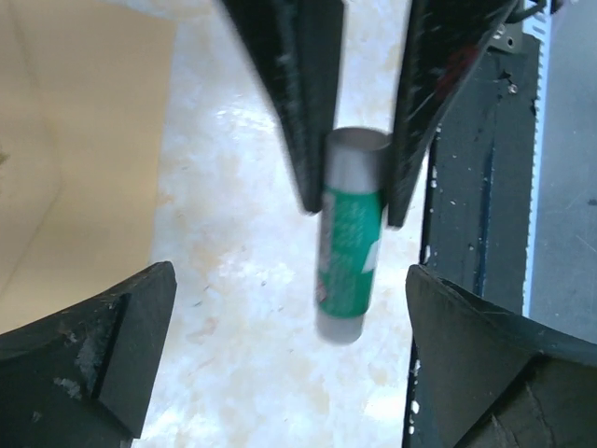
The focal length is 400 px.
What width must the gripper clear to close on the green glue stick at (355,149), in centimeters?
1.7

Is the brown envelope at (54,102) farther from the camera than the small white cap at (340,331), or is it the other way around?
brown envelope

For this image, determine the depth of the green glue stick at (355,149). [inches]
4.0

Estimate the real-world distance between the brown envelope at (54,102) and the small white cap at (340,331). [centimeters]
20.3

